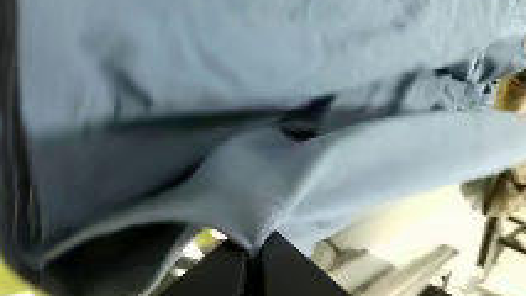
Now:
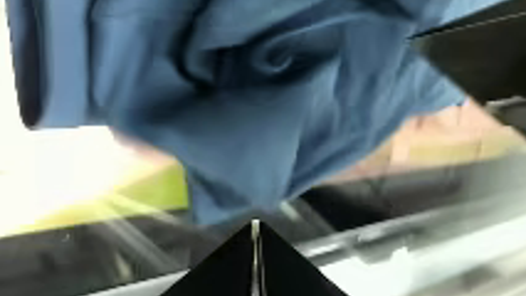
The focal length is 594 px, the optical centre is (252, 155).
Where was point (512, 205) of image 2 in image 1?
[410, 216]
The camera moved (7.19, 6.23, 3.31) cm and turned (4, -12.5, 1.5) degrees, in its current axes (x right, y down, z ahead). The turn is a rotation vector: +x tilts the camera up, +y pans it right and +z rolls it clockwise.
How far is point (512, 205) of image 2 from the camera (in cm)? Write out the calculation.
In image 1: (410, 216)
Lens distortion: small
With the camera's turn undone = (410, 216) rotated by (-4, 12.5, -1.5) degrees = (565, 259)
Parallax in y = 259 - 205 = 54 px
Pixels from centre = 259 - 155 = 104 px
Depth = (focal length × move down - pixels from centre × move ahead) / parallax = (594 × 6.23 - 104 × 3.31) / 54 = (3700.62 - 344.24) / 54 = 3356.38 / 54 = 62.2 cm
